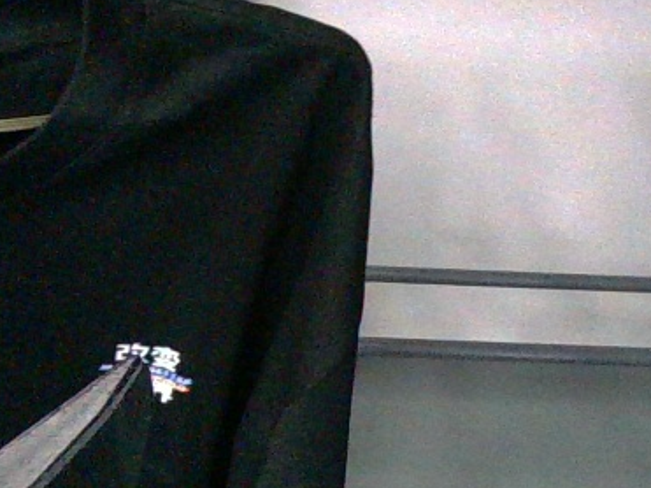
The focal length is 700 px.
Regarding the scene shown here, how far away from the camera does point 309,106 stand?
11.79 inches

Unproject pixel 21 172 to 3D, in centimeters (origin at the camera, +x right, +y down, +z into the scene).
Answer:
(-11.2, -2.6, 26.6)

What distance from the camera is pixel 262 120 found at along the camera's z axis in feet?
0.971

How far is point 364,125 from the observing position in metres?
0.306

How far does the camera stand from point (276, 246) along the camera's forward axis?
1.050 ft

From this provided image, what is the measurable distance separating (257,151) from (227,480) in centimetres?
17.5

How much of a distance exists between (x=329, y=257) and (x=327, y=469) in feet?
0.392

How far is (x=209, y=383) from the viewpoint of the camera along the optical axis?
341 mm

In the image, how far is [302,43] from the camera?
0.954 feet

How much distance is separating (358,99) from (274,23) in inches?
1.84

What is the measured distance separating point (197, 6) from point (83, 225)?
0.098 meters

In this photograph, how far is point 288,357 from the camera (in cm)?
34.0

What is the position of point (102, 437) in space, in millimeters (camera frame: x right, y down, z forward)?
(-26, 23, 84)

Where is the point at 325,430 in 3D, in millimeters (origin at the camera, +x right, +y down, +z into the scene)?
(0, 96, 357)

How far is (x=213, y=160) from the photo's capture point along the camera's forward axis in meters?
0.295

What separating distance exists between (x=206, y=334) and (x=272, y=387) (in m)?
0.044

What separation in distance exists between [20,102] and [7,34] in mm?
26

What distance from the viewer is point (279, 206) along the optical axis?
0.313 metres
